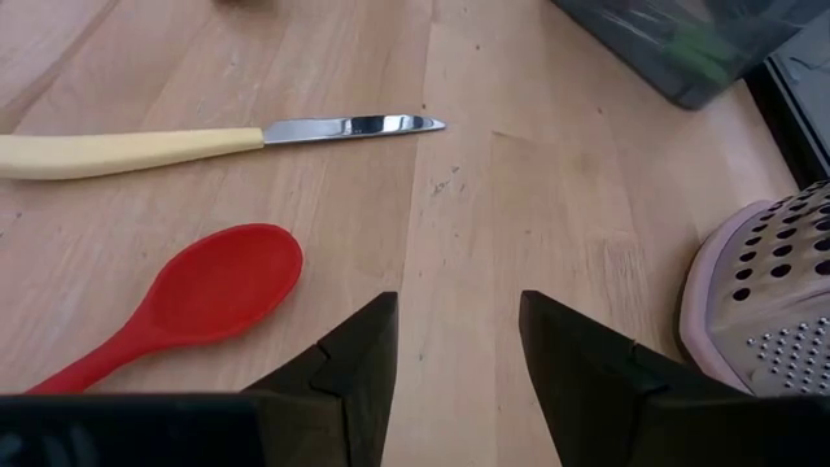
Operator: Sharing only one half of the picture, left or right, which half would mostly show the red spoon at (226, 280)?
Robot: left
Operator: With only leftward moves allowed in the camera's view, which of the knife at (39, 157) or the red spoon at (226, 280) should be moved to close the gap between them?
Robot: the red spoon
